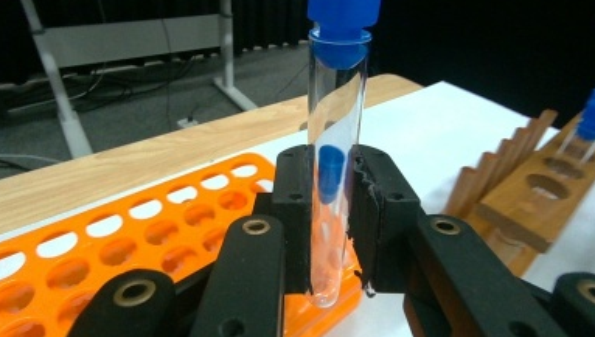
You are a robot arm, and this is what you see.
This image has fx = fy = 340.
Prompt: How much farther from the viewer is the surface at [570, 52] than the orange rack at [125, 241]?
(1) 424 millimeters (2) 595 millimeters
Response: 2

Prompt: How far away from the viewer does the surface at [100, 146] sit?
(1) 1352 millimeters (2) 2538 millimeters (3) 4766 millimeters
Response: 1

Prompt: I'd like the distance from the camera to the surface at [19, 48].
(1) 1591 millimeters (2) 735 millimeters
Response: 1

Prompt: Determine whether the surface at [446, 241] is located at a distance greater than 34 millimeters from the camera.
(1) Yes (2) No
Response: 1

